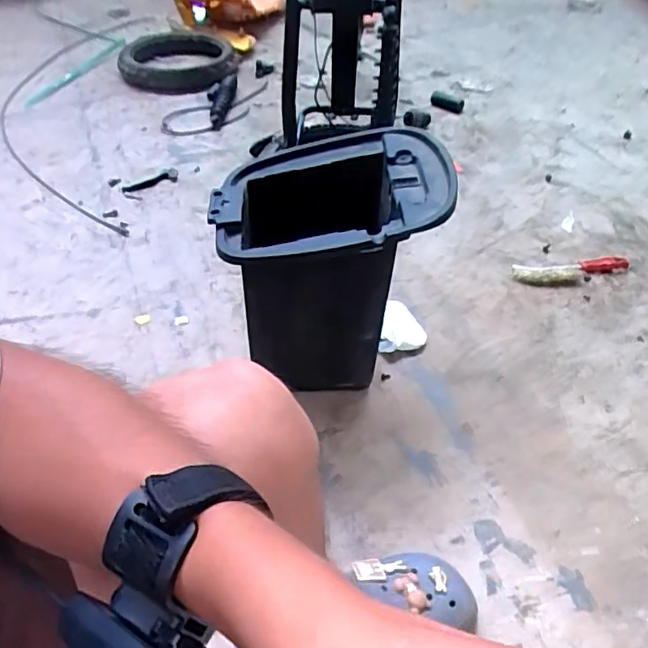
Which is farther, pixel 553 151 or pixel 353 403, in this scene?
pixel 553 151

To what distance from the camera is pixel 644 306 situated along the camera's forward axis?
3.427ft

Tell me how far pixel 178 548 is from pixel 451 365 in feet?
2.484

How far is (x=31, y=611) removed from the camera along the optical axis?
293 millimetres

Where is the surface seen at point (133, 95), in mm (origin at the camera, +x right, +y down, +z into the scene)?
(-447, -537, 1340)

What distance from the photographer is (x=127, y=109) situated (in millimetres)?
1300

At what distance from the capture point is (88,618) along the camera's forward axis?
0.239 metres

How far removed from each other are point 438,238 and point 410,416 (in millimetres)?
424

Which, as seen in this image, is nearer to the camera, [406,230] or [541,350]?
[406,230]

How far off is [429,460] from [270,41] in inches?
43.22

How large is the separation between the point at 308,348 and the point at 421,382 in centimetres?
21.3

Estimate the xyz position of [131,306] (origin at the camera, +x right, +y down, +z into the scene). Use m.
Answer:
(-0.339, -0.031, 1.004)

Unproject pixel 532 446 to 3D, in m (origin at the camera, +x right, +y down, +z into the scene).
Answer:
(0.305, 0.179, 0.836)

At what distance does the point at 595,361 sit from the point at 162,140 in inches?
38.47

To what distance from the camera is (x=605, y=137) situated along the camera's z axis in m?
1.462

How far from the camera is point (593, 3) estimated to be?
86.18 inches

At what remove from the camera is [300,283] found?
0.686 meters

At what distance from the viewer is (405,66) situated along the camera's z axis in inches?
62.15

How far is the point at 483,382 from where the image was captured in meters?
0.911

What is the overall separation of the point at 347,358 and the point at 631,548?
441 millimetres

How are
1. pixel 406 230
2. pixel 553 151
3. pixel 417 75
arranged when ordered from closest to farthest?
pixel 406 230
pixel 553 151
pixel 417 75

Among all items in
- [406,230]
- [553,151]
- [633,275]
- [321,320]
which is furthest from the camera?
[553,151]

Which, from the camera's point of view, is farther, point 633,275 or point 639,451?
point 633,275
